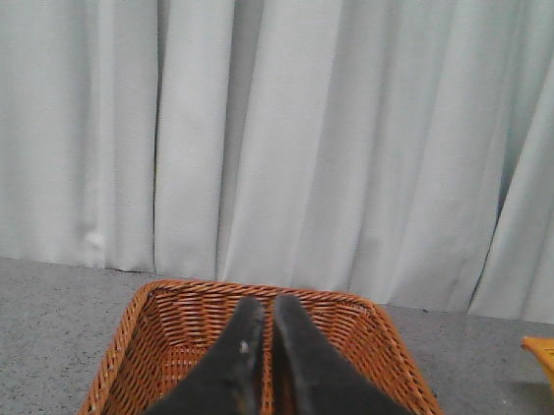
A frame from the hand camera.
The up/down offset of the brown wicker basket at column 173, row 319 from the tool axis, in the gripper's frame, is 19.2 cm down.
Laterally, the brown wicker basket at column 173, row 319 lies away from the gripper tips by 8.8 cm to the left.
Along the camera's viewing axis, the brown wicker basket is 48.1 cm out.
